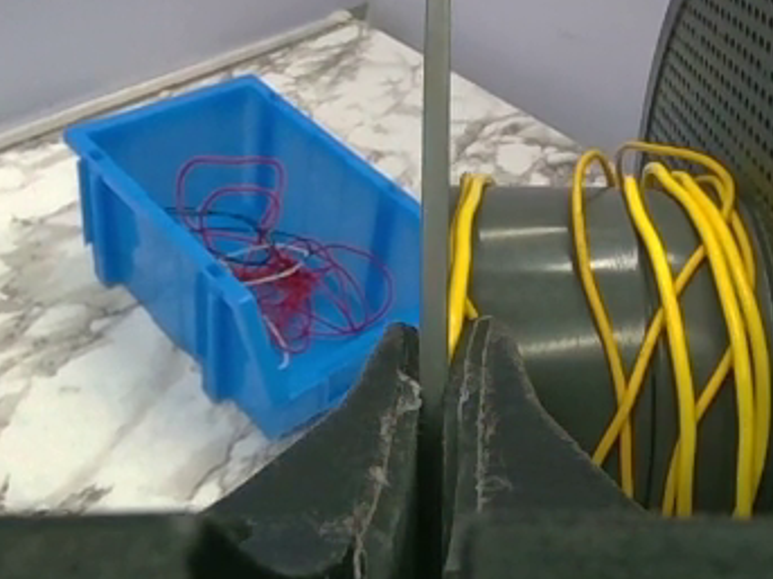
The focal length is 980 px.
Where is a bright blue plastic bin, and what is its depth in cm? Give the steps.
Position in the image: (221, 120)
Opposite edges: (151, 317), (330, 138)
Apparent size = √((330 - 151)² + (317 - 138)²) = 253 px
True size ≈ 17.3 cm
Distance = focal length × true size / apparent size = 980 × 17.3 / 253 = 67.0 cm
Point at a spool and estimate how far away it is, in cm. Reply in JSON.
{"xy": [528, 289], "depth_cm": 17.2}
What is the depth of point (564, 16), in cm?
97.2
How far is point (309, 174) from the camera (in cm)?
71.5
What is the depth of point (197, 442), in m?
0.607
